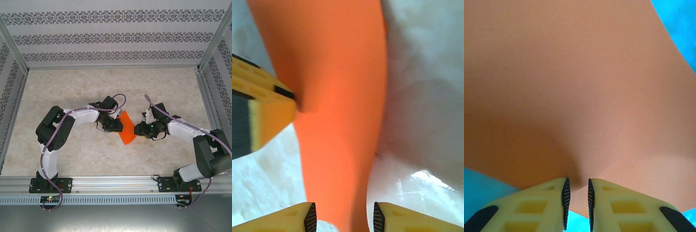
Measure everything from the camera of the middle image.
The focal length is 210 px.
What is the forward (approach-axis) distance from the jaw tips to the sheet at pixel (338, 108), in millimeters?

roughly 56 mm

